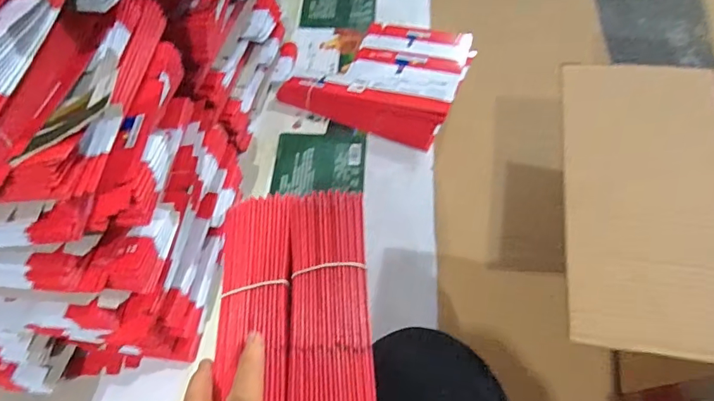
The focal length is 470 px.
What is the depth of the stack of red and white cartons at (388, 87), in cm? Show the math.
Edges: (280, 86), (435, 137)
True size ≈ 35.5 cm
Size in pixels = √((435 - 280)² + (137 - 86)²) = 163 px
Depth = focal length × true size / size in pixels = 470 × 35.5 / 163 = 102.4 cm
